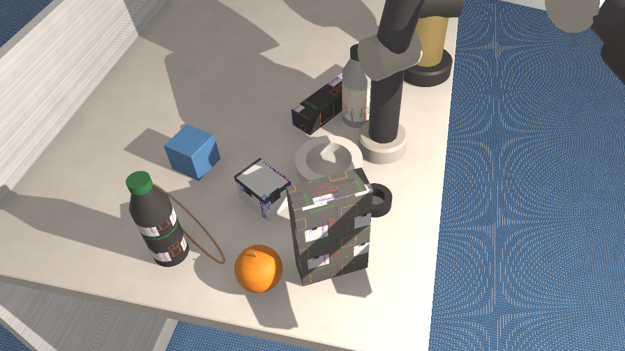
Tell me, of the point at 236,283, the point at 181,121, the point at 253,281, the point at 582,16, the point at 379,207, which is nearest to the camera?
the point at 582,16

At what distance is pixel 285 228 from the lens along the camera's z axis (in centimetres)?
76.7

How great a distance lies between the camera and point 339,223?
61.3 centimetres

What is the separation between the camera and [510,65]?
2.399 metres

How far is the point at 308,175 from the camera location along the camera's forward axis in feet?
2.641

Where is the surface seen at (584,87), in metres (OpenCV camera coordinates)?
(1.229, -0.399, 2.265)

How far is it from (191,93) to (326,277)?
0.500m

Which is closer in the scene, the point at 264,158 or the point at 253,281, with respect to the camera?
the point at 253,281

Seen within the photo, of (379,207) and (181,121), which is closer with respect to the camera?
(379,207)

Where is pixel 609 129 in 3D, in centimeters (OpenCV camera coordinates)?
(123.1, -19.0, 207.8)

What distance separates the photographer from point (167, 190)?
32.64 inches

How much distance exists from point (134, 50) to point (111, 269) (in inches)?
22.40

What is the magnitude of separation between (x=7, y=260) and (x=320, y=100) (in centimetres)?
56.2

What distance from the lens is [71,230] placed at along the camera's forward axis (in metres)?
0.783

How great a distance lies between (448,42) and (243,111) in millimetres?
469

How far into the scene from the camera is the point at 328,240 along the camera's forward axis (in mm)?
634

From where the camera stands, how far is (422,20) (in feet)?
2.946

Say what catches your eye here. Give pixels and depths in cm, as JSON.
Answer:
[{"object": "box", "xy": [263, 189], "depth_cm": 75.0}, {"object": "cube", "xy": [192, 152], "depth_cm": 80.2}, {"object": "bottle", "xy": [355, 92], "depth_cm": 84.7}]
